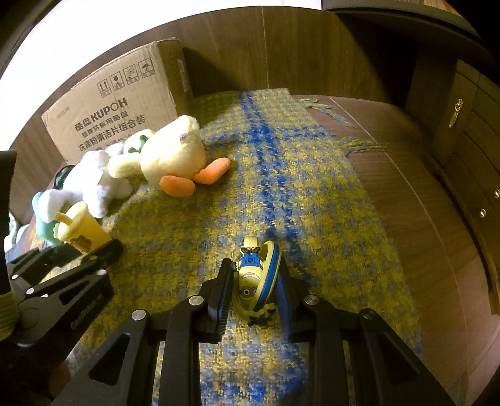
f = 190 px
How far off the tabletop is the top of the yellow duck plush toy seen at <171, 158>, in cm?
6.9 centimetres
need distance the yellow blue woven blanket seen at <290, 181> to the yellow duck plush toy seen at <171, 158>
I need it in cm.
11.0 centimetres
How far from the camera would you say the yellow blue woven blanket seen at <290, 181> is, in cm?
18.0 centimetres
